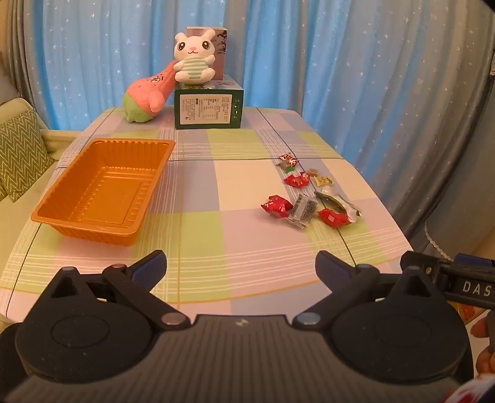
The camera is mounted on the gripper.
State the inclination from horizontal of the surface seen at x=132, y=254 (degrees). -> 0 deg
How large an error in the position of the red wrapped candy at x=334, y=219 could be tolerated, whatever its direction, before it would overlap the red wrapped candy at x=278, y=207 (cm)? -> 5cm
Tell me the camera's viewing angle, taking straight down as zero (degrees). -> 48 deg
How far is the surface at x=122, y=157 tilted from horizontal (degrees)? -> 76 deg
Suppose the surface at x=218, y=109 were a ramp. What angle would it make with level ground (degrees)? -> 86 deg
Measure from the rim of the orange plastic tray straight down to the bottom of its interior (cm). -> 7cm
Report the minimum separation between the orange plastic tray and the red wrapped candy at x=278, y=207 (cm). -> 19cm
